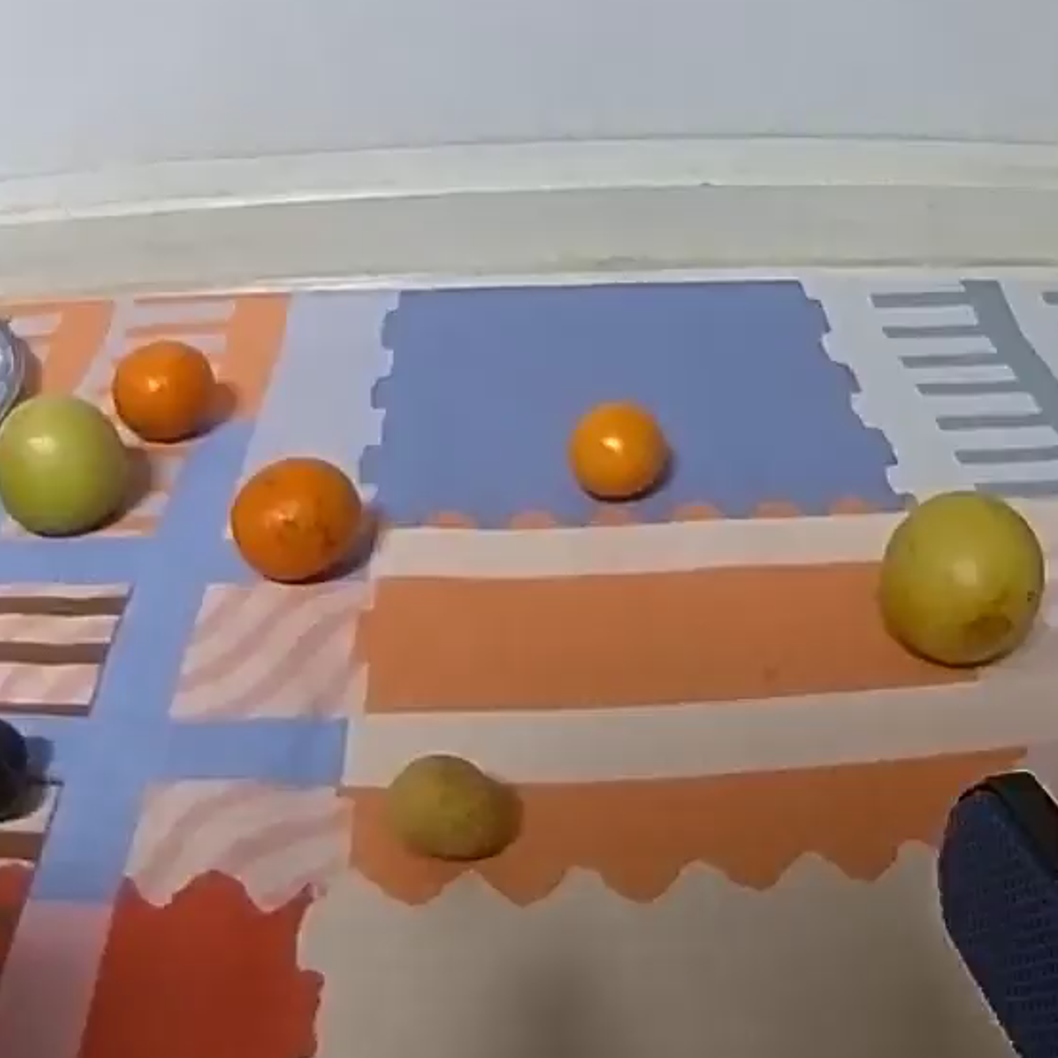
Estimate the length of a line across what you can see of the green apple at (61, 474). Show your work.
Actual size ~ 4.8 cm
Edges: (61, 396), (61, 535)
Apparent size = 535 - 396 = 139 px
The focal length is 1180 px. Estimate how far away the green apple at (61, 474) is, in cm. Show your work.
Depth = focal length * actual size / apparent size = 1180 * 4.8 / 139 = 40.7 cm
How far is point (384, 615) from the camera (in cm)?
35.4
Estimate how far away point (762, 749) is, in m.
0.299
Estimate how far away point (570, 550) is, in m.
0.377
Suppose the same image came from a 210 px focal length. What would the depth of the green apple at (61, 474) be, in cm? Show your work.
Depth = focal length * actual size / apparent size = 210 * 4.8 / 139 = 7.3 cm
